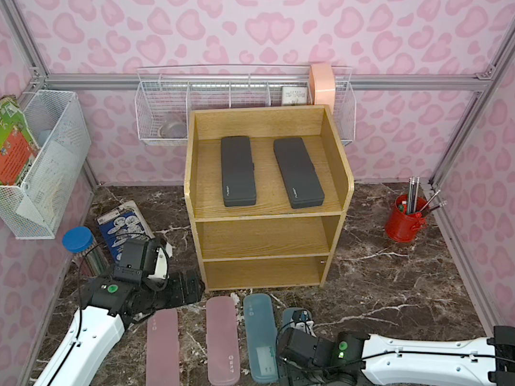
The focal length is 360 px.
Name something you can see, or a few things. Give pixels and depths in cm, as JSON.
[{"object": "blue-lid pencil tube", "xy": [89, 259], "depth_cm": 87.5}, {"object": "white mesh side basket", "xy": [34, 208], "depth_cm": 73.6}, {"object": "green red book", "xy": [1, 148], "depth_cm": 73.3}, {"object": "red pen holder cup", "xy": [406, 219], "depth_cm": 102.7}]
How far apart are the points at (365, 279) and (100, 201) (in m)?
0.870
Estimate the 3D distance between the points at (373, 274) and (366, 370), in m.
0.501
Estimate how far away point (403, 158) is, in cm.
120.9
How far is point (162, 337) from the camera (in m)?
0.884
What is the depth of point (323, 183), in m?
0.783
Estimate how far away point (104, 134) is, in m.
1.128
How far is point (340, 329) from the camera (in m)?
0.906
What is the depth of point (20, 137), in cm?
78.9
